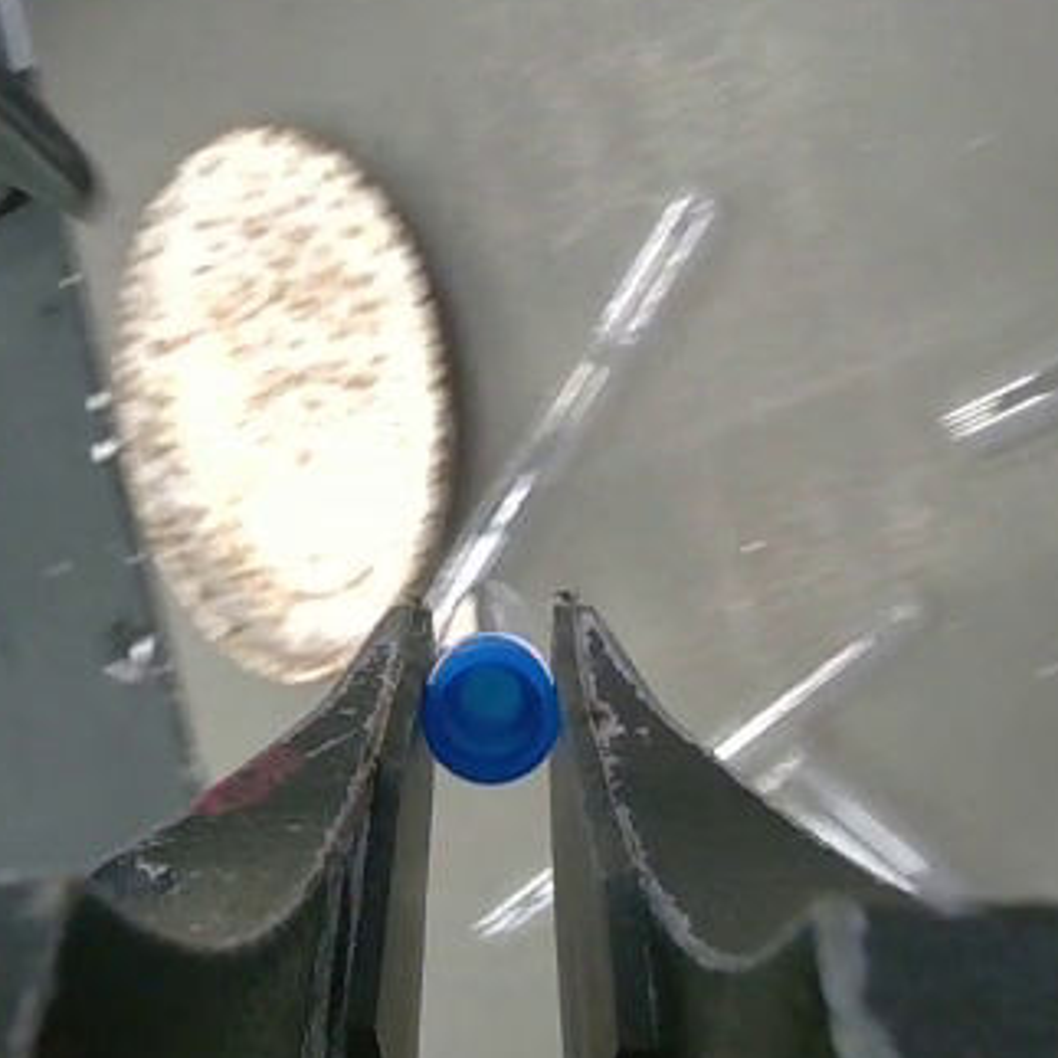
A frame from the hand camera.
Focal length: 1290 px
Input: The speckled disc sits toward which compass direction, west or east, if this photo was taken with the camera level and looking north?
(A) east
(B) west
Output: (B)
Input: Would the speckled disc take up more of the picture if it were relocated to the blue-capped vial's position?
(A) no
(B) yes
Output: (B)
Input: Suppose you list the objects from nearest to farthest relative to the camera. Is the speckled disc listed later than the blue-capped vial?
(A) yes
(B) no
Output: (A)
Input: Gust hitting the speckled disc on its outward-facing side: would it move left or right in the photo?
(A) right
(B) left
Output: (A)
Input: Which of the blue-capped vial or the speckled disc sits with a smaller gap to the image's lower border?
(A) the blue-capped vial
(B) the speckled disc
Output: (A)
